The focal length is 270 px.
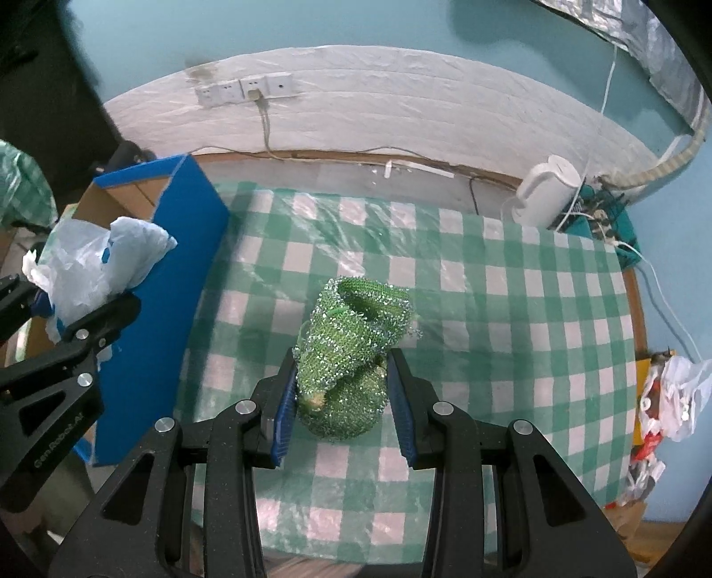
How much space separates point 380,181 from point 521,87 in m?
0.540

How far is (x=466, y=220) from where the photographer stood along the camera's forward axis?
0.303m

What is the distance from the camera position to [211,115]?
0.717 m

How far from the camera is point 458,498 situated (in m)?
0.042

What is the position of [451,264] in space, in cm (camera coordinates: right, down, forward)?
(12.4, -2.7, 29.9)

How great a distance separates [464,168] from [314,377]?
92.7 centimetres

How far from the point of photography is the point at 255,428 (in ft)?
0.230

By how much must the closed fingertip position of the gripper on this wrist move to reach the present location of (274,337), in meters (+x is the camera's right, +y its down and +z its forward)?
(-0.071, 0.013, 0.140)

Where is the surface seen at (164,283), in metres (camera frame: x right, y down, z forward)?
(-0.167, -0.004, 0.217)

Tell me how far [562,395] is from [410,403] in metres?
0.303

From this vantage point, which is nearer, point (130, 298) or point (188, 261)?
point (130, 298)

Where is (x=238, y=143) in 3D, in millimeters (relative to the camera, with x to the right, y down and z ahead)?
(-381, -519, 840)

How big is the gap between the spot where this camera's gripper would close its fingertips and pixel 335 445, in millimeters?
154

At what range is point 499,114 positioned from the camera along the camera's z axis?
57.3cm

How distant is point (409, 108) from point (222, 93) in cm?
57.2

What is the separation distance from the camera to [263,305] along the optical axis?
0.278 meters

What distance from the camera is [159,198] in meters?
0.197

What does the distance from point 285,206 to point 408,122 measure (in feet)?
1.958

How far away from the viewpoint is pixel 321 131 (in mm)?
771

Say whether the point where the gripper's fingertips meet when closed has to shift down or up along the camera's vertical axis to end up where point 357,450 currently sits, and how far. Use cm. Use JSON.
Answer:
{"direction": "down", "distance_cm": 11.9}

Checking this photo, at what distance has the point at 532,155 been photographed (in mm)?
656

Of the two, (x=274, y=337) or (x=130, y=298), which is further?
(x=274, y=337)

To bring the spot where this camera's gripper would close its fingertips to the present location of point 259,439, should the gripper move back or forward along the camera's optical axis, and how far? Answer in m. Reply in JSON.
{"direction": "back", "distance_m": 0.063}

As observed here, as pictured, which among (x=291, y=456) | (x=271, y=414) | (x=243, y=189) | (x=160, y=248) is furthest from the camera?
(x=243, y=189)

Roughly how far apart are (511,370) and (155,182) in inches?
18.57

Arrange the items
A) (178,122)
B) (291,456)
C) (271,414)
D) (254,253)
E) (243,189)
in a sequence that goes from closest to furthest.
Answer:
(271,414) → (291,456) → (254,253) → (243,189) → (178,122)

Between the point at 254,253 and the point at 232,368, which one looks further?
the point at 254,253
